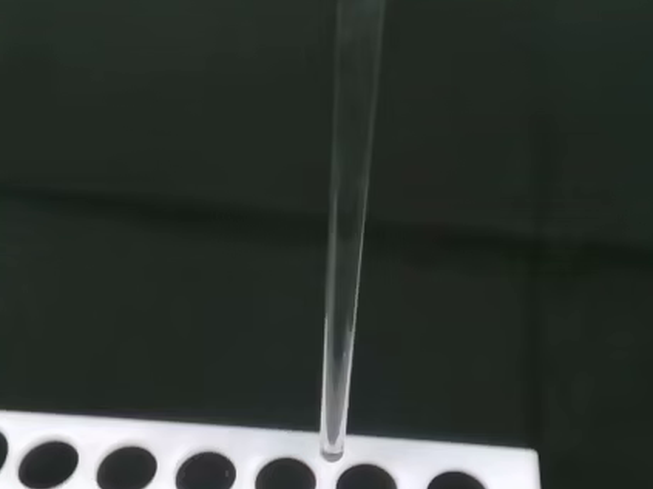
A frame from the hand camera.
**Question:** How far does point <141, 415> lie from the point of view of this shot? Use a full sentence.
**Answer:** The camera depth at point <141, 415> is 18.0 inches.

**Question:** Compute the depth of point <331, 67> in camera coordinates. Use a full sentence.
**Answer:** The camera sees point <331, 67> at a depth of 25.8 inches.

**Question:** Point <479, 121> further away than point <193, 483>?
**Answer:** yes

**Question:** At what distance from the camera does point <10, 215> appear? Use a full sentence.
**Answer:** Relative to the camera, point <10, 215> sits at a depth of 21.9 inches.

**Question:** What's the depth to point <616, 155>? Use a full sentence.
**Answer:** The distance from the camera to point <616, 155> is 23.2 inches.

